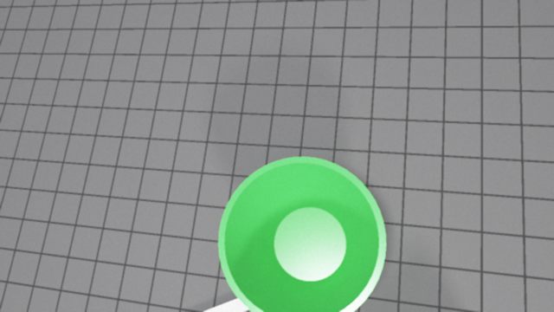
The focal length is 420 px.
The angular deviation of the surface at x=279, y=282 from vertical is 24°.
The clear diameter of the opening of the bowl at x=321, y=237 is 3.4 in.
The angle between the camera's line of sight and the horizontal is 71°.
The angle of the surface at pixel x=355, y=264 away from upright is 24°.
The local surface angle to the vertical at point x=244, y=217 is 22°.
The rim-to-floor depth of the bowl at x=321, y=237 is 1.8 in.
